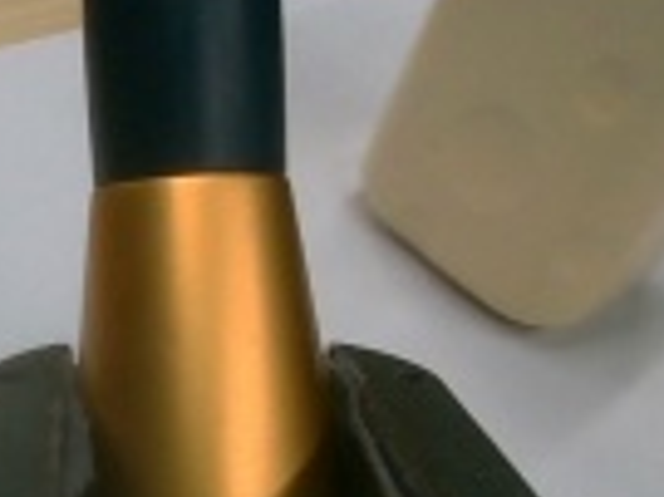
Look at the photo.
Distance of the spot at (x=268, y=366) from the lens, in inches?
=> 3.1 in
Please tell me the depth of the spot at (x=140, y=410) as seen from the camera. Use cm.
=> 7.7 cm
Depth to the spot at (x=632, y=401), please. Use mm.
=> 323 mm
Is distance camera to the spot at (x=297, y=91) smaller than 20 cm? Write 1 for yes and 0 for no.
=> 0
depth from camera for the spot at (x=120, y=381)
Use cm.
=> 7.7 cm
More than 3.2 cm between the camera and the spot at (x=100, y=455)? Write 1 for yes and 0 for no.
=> 1
